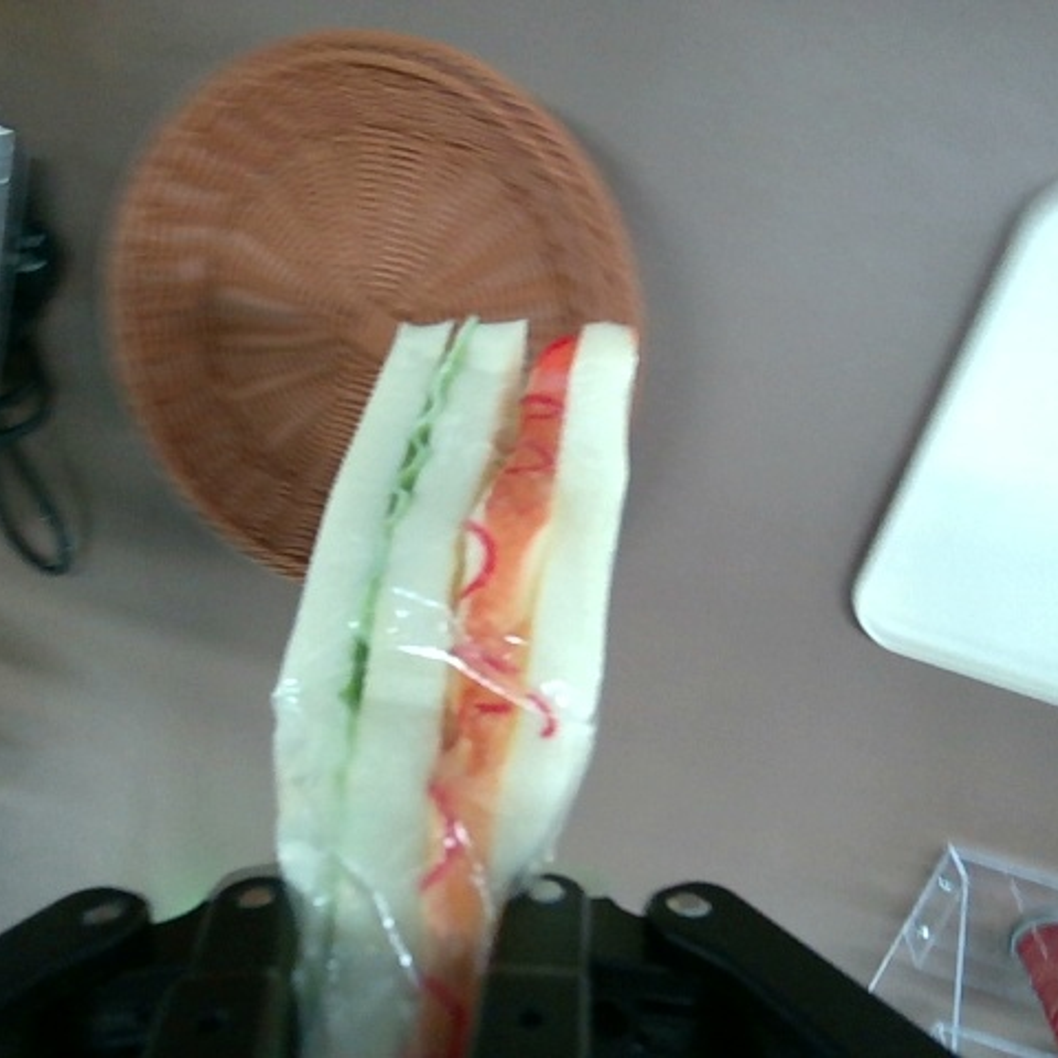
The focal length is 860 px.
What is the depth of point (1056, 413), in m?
0.451
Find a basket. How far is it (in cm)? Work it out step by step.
Position in the image: (318, 245)
Edge pixels: (137, 418), (545, 111)
Size in pixels = √((545 - 137)² + (418 - 111)²) = 511 px
Actual size ≈ 27.9 cm
Distance = focal length × actual size / size in pixels = 860 × 27.9 / 511 = 47.0 cm
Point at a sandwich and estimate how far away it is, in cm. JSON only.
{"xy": [452, 664], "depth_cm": 12.1}
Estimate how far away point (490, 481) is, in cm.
14.0
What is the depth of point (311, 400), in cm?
51.0
